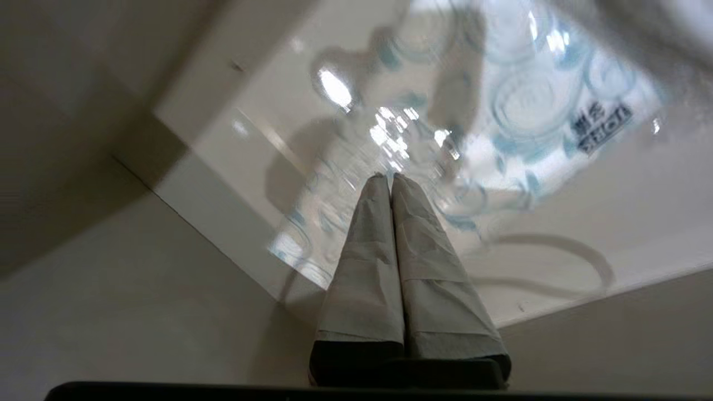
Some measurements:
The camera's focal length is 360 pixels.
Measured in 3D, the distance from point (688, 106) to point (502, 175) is 3.1 inches.
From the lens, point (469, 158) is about 6.1 inches away.
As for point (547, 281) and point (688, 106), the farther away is point (547, 281).
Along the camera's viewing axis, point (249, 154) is 9.2 inches out.
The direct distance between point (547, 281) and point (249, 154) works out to 7.9 inches.
